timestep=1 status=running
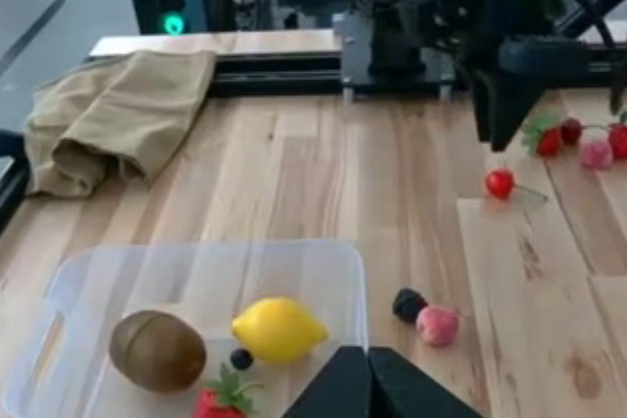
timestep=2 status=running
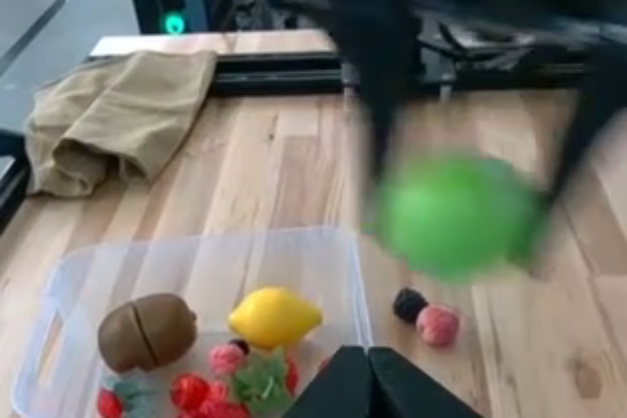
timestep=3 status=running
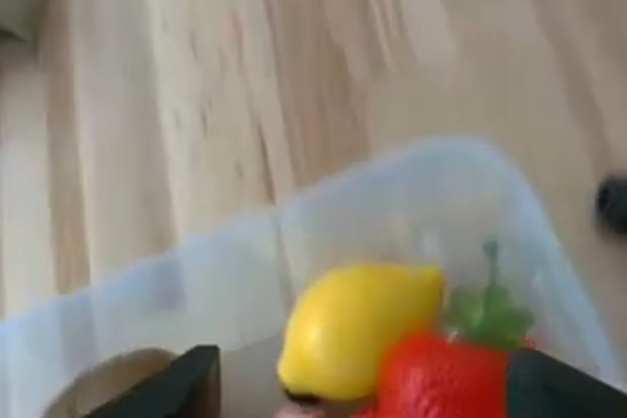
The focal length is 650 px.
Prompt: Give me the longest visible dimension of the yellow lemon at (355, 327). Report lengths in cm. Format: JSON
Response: {"estimate_cm": 5.4}

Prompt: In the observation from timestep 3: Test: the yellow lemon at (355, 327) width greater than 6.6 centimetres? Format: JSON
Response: {"estimate": false}

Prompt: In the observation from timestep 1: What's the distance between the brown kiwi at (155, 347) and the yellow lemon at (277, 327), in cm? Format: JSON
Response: {"estimate_cm": 7.8}

